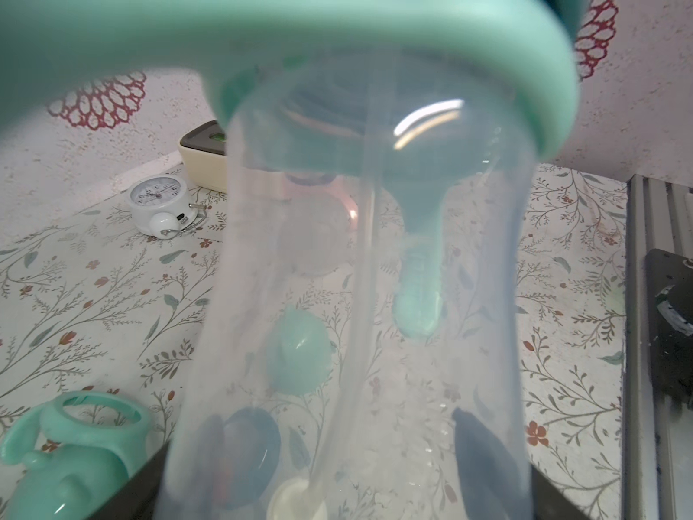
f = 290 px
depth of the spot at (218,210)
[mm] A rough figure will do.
448 mm
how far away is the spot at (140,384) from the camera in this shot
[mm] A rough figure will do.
271 mm
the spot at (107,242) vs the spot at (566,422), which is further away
The spot at (107,242)
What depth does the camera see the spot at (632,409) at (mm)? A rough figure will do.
254 mm
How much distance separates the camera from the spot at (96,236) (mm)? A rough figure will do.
411 mm
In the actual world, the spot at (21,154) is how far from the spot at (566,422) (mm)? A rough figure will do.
729 mm
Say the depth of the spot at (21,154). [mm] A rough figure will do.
412 mm
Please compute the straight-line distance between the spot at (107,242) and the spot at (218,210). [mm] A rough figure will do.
151 mm
